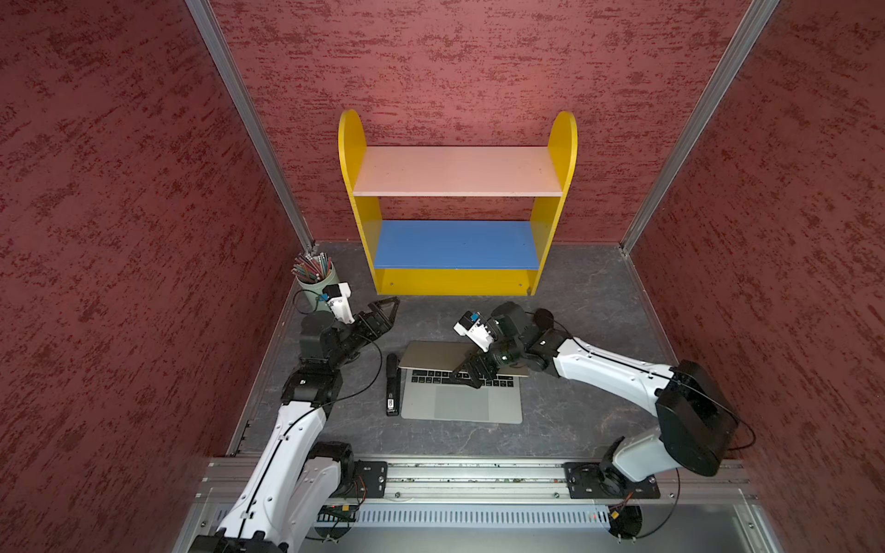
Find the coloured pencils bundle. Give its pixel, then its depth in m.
(313, 268), 0.985 m
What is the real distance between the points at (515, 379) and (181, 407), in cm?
75.8
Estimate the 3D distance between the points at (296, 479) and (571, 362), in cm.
46.2
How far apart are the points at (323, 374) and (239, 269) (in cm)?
48.0
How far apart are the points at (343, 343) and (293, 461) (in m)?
0.216
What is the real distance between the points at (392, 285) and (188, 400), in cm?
57.7
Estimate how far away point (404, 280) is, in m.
1.106
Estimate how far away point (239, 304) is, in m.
0.866
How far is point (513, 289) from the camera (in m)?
1.087
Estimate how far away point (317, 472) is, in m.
0.602
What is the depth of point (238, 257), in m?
0.866
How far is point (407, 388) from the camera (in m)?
0.892
